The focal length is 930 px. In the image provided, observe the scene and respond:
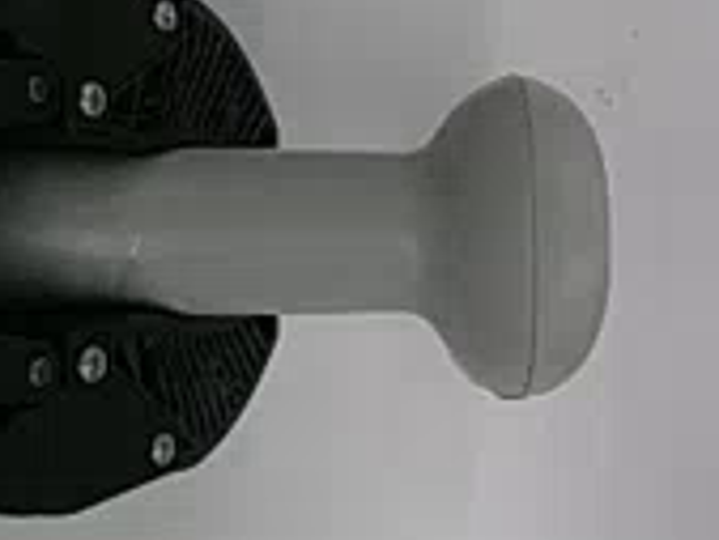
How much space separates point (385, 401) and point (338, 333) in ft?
0.094

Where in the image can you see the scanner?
[512, 235]

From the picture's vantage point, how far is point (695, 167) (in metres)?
0.385

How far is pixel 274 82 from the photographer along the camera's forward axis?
0.277 m

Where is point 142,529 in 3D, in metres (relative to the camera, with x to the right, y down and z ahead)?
(-0.055, 0.068, 0.265)

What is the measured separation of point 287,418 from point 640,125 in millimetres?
187

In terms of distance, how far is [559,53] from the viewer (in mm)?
338

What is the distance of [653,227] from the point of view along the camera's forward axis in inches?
14.58

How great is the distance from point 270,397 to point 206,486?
0.096 feet

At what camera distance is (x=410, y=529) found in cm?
31.2

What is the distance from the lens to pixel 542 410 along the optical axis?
0.342 m

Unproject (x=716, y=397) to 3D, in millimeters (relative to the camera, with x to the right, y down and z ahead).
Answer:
(161, 59, 400)

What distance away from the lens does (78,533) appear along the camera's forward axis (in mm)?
256

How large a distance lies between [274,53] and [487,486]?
16.4 cm

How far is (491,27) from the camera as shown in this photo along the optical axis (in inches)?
12.58
